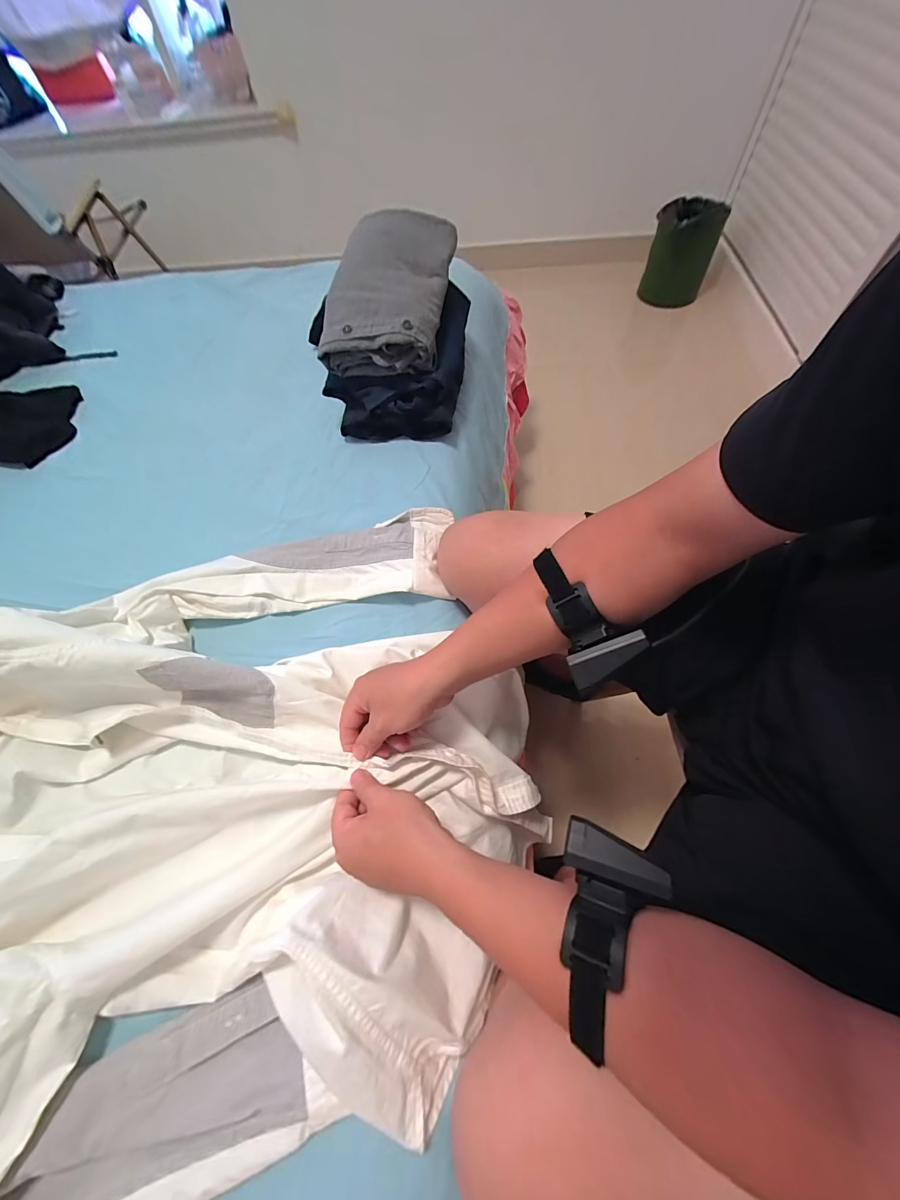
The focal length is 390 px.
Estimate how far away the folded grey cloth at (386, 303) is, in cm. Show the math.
Endpoints: (404, 208), (371, 375)
Physical size: about 24.7 cm
Size in pixels = sqrt((404 - 371)^2 + (375 - 208)^2) = 170 px
Depth = focal length * physical size / size in pixels = 390 * 24.7 / 170 = 56.7 cm
